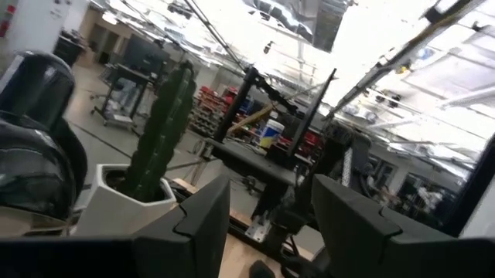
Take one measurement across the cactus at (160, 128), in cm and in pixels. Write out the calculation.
Real size ≈ 5.9 cm
Opposite edges: (146, 123), (180, 137)
Apparent size = √((180 − 146)² + (137 − 123)²) = 37 px
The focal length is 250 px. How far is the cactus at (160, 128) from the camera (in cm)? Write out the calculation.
Distance = focal length × real size / apparent size = 250 × 5.9 / 37 = 39.9 cm
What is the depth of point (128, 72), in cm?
322.7
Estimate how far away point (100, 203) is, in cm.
37.4
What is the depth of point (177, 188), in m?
0.78
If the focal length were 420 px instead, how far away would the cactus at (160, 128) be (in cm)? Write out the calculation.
Distance = focal length × real size / apparent size = 420 × 5.9 / 37 = 67.0 cm
